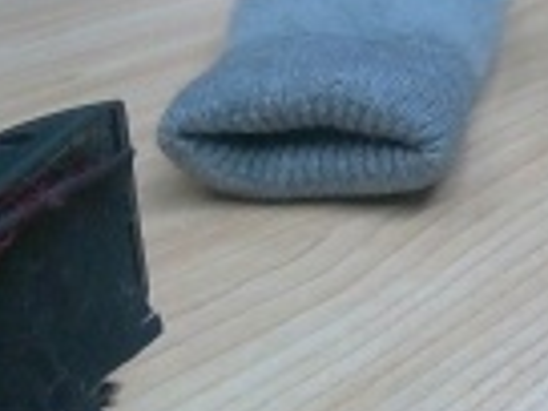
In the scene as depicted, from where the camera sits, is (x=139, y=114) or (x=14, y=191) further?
(x=139, y=114)

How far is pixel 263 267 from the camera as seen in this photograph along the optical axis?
0.753ft

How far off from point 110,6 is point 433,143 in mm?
230

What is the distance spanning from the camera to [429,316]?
20.3cm

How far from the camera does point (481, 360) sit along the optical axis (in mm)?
189

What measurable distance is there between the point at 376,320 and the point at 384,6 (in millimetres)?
126

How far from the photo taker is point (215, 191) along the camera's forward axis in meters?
0.265

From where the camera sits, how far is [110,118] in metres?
0.091

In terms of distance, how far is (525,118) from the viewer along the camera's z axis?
0.910 ft

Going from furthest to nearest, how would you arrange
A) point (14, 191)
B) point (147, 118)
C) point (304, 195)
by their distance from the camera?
point (147, 118) → point (304, 195) → point (14, 191)

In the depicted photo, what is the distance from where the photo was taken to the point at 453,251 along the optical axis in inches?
8.75

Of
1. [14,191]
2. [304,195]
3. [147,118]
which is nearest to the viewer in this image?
[14,191]

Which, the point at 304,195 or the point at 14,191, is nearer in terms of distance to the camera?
the point at 14,191

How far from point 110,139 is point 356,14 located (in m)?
0.206

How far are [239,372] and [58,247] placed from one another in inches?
4.77

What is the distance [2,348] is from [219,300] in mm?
145

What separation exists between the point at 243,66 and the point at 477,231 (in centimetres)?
8.2

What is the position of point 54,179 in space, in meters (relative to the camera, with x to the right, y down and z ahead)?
(-0.018, -0.003, 0.082)

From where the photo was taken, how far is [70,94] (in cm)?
33.5

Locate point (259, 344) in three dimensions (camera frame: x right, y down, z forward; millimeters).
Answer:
(-2, 31, 205)

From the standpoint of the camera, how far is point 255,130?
0.243 meters

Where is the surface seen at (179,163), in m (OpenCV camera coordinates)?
(-0.025, -0.012, 0.254)

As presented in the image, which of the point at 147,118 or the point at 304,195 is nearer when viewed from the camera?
the point at 304,195
